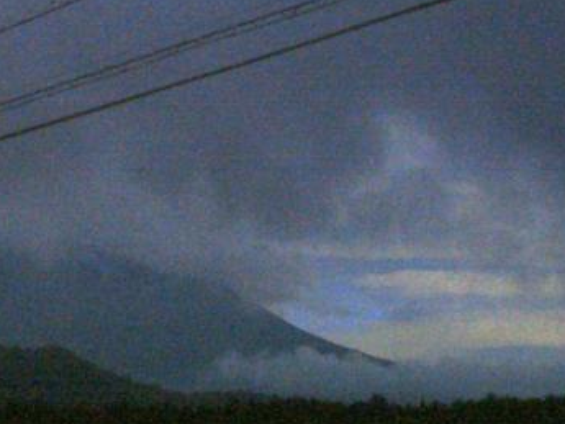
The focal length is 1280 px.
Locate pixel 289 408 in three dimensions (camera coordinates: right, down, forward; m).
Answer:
(0.15, 4.65, 30.42)

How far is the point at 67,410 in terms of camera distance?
33639 millimetres

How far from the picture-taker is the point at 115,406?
1298 inches

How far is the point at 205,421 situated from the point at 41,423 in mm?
5081

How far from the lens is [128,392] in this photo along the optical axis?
63.3m

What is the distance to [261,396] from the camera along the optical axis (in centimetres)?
3254

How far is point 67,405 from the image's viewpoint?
34.6 m

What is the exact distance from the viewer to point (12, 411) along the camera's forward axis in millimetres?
34478

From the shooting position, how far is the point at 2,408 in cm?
3512

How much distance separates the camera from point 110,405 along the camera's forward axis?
33.5 meters

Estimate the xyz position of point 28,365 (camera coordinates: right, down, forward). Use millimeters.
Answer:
(-13238, 8029, 66467)

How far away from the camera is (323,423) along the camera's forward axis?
29.9 m

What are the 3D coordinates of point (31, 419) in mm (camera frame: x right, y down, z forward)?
(-6649, 5520, 33816)

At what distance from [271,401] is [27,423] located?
7.23m
